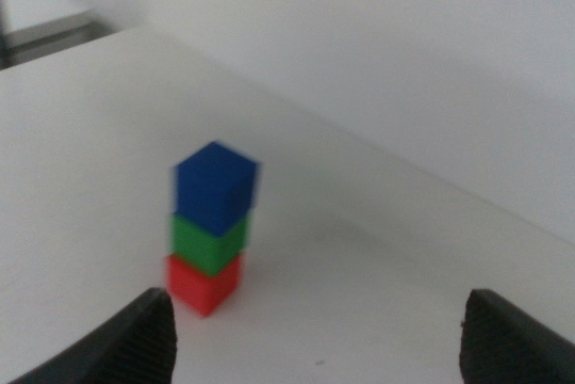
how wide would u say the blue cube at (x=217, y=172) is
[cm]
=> 7.3
